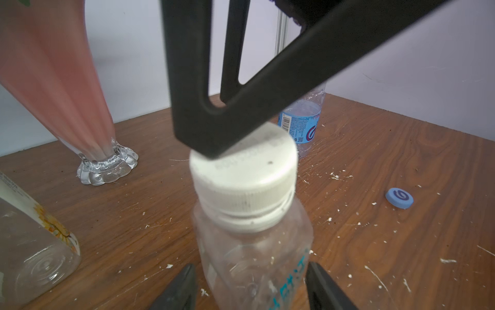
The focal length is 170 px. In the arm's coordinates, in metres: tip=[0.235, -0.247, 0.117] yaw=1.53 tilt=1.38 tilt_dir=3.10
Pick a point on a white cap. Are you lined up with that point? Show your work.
White cap: at (243, 174)
Spot straight below the gripper: (248, 267)
Error right in the picture ≈ -0.002 m
Error up in the picture ≈ 0.002 m
Picture right, in the arm's axes = (cos(yaw), sin(yaw)) = (cos(1.53), sin(1.53)) = (0.041, 0.999)
Picture up, in the arm's axes = (-sin(yaw), cos(yaw)) = (-0.999, 0.041)
Move = error right × picture right + error up × picture up = -0.002 × (0.041, 0.999) + 0.002 × (-0.999, 0.041) = (-0.002, -0.002) m
Target = tip + move = (0.235, -0.247) + (-0.002, -0.002) = (0.233, -0.249) m
Length of the move = √((-0.002)² + (-0.002)²) = 0.003 m
Lined up (within 0.02 m)? 0.003 < 0.02, so yes
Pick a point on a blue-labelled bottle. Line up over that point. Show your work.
Blue-labelled bottle: at (303, 123)
Spot straight below the gripper: (248, 267)
Error right in the picture ≈ 0.095 m
Error up in the picture ≈ 0.233 m
Picture right, in the arm's axes = (cos(yaw), sin(yaw)) = (cos(1.53), sin(1.53)) = (0.041, 0.999)
Picture up, in the arm's axes = (-sin(yaw), cos(yaw)) = (-0.999, 0.041)
Move = error right × picture right + error up × picture up = 0.095 × (0.041, 0.999) + 0.233 × (-0.999, 0.041) = (-0.229, 0.104) m
Target = tip + move = (0.235, -0.247) + (-0.229, 0.104) = (0.006, -0.143) m
Length of the move = √((-0.229)² + 0.104²) = 0.252 m
Lined up before moving (within 0.02 m)? 0.252 ≥ 0.02, so no
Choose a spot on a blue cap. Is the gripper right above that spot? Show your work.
Blue cap: at (399, 197)
Spot straight below the gripper: (248, 267)
Error right in the picture ≈ 0.230 m
Error up in the picture ≈ 0.137 m
Picture right, in the arm's axes = (cos(yaw), sin(yaw)) = (cos(1.53), sin(1.53)) = (0.041, 0.999)
Picture up, in the arm's axes = (-sin(yaw), cos(yaw)) = (-0.999, 0.041)
Move = error right × picture right + error up × picture up = 0.230 × (0.041, 0.999) + 0.137 × (-0.999, 0.041) = (-0.127, 0.235) m
Target = tip + move = (0.235, -0.247) + (-0.127, 0.235) = (0.108, -0.012) m
Length of the move = √((-0.127)² + 0.235²) = 0.267 m
Lined up (within 0.02 m)? 0.267 ≥ 0.02, so no
